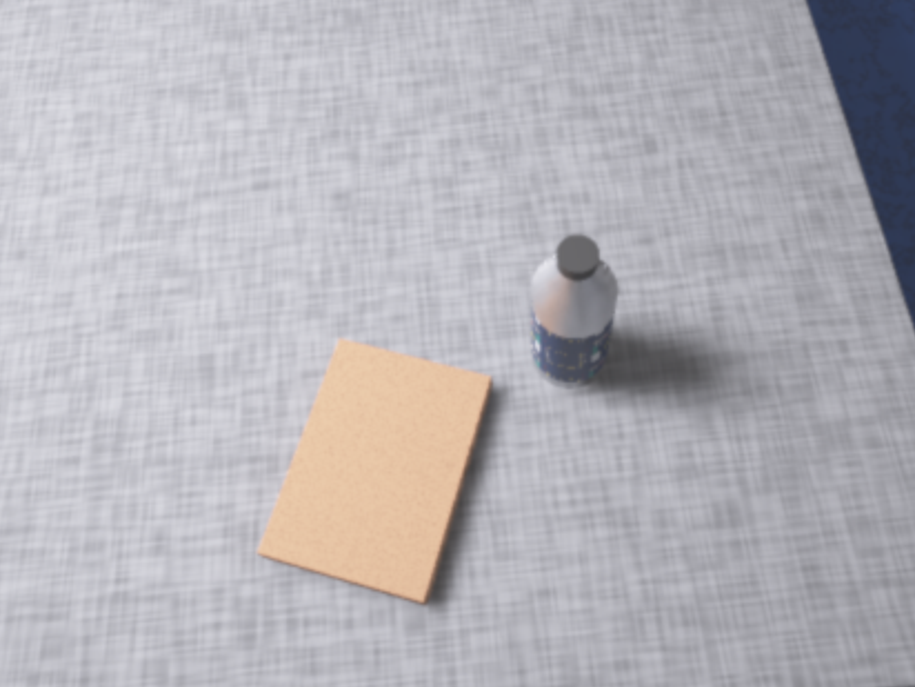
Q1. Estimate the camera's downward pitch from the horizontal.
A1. 67°

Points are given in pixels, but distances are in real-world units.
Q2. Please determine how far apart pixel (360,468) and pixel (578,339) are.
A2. 20.8 centimetres

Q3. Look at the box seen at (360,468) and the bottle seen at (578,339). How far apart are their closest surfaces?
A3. 4.0 centimetres

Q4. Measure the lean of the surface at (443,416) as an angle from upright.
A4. 90°

